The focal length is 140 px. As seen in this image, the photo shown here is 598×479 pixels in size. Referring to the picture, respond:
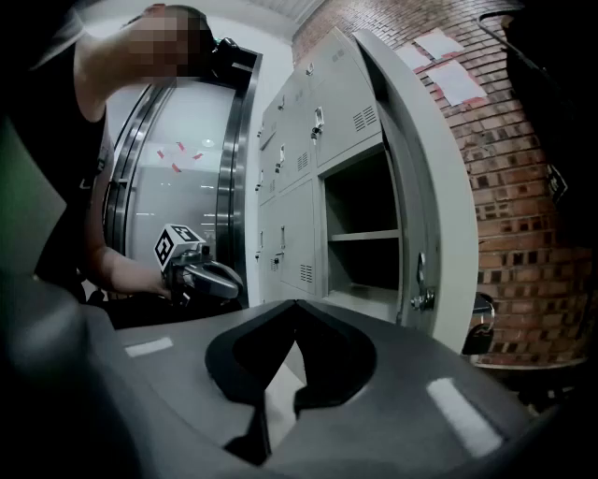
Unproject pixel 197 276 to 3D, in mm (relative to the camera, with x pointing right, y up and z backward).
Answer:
(-161, -64, -193)

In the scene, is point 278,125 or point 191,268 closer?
point 191,268

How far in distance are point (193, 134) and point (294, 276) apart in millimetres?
1452

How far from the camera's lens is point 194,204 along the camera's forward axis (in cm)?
92.0

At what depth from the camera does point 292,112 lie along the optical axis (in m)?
0.629

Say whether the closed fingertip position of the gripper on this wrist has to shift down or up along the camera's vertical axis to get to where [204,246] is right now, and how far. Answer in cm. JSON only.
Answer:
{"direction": "up", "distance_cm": 3.2}

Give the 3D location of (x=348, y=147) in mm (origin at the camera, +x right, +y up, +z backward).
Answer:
(147, 266, -369)

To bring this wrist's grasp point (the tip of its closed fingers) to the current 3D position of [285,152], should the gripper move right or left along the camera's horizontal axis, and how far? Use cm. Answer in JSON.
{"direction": "left", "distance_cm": 6.4}

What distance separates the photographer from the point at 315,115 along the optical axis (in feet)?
1.587

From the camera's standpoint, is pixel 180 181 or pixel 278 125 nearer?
pixel 278 125

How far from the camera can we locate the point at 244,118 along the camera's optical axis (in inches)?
38.46

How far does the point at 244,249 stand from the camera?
35.40 inches

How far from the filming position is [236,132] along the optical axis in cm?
107.1

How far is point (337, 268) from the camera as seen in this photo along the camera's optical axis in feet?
1.649

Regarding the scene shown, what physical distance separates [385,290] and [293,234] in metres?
0.423

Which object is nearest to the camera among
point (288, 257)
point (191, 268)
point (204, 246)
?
point (191, 268)

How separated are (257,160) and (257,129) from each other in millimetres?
325

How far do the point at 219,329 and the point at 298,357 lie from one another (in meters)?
0.702

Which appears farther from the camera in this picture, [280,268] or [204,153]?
[204,153]

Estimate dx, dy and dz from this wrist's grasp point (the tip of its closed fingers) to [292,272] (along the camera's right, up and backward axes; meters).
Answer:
(-0.019, -0.105, -0.497)

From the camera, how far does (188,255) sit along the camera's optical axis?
223 millimetres

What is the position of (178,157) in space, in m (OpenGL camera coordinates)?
(-0.976, 0.641, -0.853)

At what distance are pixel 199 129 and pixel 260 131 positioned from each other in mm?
602

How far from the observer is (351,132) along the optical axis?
0.353 metres

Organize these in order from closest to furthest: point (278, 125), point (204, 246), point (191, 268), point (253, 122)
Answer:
point (191, 268) → point (204, 246) → point (278, 125) → point (253, 122)

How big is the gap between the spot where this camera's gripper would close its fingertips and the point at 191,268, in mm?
199

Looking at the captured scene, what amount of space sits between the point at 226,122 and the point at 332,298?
1.703m
